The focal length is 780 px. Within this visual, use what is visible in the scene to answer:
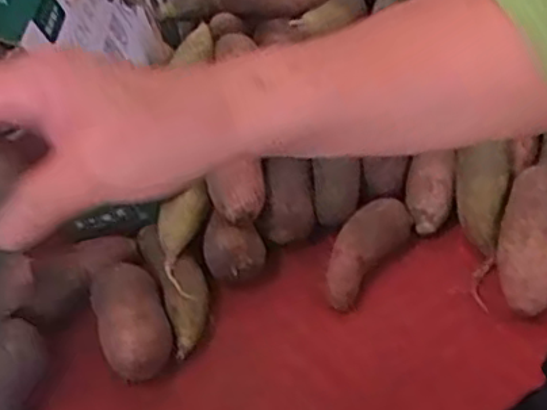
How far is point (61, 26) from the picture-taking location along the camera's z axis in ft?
2.649

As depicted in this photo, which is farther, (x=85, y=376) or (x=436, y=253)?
(x=436, y=253)

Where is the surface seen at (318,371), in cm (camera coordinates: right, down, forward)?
(4.7, 17.1, 80.0)

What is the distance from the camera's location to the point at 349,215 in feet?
2.917

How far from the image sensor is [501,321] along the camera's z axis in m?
0.822

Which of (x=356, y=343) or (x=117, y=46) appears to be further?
(x=117, y=46)

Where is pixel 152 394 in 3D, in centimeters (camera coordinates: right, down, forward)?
(-12.2, 19.0, 78.6)

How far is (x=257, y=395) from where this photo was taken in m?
0.787

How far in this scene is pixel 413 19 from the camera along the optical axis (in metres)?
0.362

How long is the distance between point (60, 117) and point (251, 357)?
543 millimetres

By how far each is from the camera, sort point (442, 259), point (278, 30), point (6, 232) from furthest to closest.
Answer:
point (278, 30), point (442, 259), point (6, 232)

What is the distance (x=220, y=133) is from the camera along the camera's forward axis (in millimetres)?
325

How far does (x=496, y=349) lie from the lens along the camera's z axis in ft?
2.637

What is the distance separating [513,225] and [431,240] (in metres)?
0.104

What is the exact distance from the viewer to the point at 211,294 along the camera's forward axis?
835 millimetres

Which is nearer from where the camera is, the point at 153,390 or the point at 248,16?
the point at 153,390

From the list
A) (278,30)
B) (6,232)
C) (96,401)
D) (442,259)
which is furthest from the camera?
(278,30)

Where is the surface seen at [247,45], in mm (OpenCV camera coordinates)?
(-34, -204, 1004)

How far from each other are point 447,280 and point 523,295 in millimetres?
111

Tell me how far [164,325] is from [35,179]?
1.629 feet

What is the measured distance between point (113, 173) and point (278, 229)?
0.561 meters

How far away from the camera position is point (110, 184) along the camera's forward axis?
0.317 meters

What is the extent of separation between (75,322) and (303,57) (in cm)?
54.1
